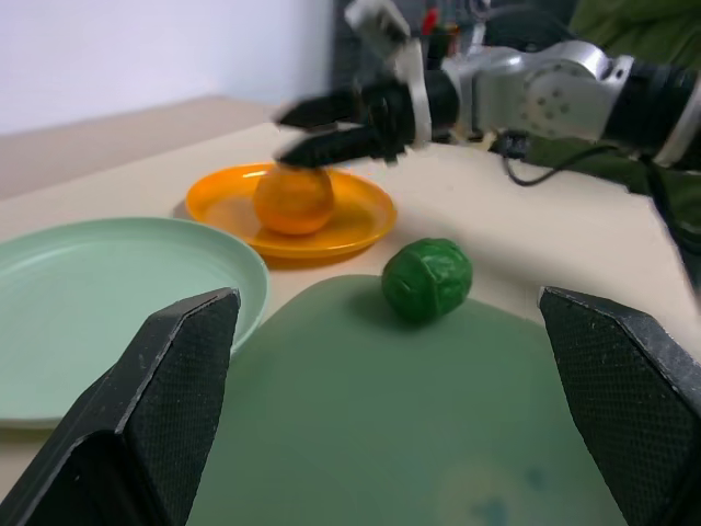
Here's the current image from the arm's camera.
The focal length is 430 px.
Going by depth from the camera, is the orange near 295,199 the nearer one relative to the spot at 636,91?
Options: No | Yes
No
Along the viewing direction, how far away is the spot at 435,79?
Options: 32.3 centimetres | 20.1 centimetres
32.3 centimetres
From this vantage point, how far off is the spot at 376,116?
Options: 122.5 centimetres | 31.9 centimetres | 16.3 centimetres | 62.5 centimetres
31.9 centimetres
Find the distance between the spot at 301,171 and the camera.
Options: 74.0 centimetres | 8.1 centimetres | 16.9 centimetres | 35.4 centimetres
35.4 centimetres
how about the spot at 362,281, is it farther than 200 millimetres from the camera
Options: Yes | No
Yes
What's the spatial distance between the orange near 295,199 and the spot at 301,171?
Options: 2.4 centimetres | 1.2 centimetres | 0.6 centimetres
2.4 centimetres
